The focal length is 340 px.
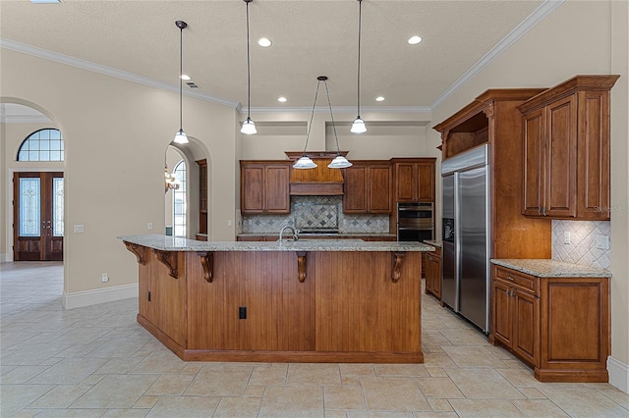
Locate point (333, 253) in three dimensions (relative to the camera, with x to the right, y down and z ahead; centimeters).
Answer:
(17, 40, 304)

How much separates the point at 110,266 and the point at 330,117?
4665 mm

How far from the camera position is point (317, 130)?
6.82m

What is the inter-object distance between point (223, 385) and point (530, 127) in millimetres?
3548

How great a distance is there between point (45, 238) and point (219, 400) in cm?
829

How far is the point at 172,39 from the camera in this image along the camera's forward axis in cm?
407

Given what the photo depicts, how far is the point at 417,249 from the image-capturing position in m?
2.85

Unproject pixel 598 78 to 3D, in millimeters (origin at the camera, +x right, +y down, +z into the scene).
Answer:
(2169, -1004, 2570)

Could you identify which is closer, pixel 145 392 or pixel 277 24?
pixel 145 392

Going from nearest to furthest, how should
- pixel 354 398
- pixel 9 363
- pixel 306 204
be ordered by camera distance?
pixel 354 398 → pixel 9 363 → pixel 306 204

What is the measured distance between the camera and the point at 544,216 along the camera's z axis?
2.96 meters

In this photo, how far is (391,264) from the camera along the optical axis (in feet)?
9.91

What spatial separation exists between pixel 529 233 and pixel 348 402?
7.95 ft

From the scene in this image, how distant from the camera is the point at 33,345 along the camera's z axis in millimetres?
3371

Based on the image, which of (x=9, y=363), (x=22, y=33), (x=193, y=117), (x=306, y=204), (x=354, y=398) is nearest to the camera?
(x=354, y=398)

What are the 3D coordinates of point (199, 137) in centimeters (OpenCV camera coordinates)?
(-206, -127, 599)

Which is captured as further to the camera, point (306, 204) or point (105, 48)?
point (306, 204)

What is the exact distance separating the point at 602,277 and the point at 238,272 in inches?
118

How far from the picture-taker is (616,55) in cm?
262

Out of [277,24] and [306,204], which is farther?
[306,204]

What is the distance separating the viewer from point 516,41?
3.87 m

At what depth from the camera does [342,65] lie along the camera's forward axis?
187 inches

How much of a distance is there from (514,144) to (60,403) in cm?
442
